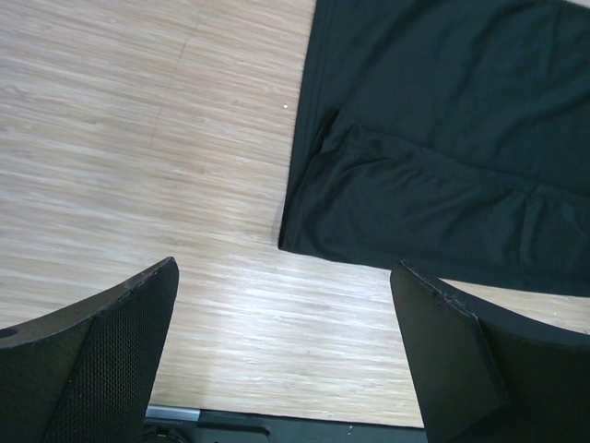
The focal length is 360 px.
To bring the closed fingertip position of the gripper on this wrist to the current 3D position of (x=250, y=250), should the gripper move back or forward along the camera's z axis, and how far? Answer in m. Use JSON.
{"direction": "forward", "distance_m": 0.195}

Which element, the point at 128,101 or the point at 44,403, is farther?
the point at 128,101

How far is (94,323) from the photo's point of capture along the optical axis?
0.08 meters

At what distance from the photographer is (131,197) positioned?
0.32m

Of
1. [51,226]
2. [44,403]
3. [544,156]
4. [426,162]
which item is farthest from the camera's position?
[544,156]

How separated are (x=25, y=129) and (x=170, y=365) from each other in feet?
0.79

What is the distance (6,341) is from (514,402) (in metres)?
0.10

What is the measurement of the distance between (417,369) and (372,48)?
326mm

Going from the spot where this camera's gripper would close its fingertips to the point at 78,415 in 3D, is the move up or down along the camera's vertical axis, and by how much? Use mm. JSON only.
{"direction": "down", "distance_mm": 24}

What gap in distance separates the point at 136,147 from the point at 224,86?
0.316 ft

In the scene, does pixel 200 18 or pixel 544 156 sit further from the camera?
pixel 544 156

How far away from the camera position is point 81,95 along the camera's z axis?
310mm

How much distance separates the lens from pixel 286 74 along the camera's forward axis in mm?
343

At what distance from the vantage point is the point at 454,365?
9.4 cm

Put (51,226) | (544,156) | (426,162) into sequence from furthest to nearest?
1. (544,156)
2. (426,162)
3. (51,226)

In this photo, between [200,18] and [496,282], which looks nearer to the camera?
[200,18]

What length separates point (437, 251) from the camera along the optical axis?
0.38 meters

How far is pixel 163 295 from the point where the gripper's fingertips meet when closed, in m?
0.05

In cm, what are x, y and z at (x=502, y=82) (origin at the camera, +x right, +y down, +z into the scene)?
(22.2, -15.1, 38.3)

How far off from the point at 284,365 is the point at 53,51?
350 mm

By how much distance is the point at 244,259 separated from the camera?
0.34 metres

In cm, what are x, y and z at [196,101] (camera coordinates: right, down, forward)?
(-9.0, -11.1, 32.8)

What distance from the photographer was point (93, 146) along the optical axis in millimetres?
314

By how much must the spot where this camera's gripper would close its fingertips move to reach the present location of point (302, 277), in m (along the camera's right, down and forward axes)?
(0.010, 0.034, 0.206)

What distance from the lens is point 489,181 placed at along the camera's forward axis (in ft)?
1.26

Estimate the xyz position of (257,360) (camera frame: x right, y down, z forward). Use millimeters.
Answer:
(-37, 133, 351)

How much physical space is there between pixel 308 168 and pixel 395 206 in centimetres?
9.7
